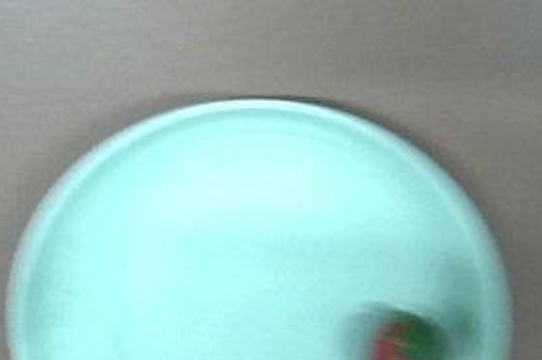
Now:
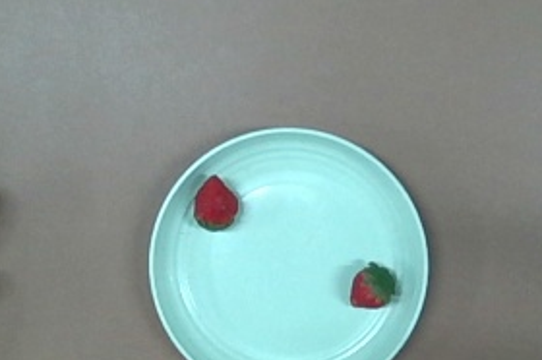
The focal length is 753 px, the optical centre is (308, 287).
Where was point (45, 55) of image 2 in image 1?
out of view
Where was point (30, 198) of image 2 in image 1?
out of view
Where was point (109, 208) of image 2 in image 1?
out of view
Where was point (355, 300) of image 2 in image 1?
out of view
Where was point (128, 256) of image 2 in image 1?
out of view
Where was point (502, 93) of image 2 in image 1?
out of view
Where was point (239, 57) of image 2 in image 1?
out of view
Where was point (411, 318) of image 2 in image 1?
out of view
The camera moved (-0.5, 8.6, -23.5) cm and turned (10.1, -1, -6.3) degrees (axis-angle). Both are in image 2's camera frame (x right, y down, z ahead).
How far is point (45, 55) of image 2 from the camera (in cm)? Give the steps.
Same point in image 1: out of view, so can't triangulate
Estimated depth ≈ 53.0 cm
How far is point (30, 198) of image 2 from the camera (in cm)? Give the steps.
Same point in image 1: out of view, so can't triangulate
Estimated depth ≈ 55.1 cm
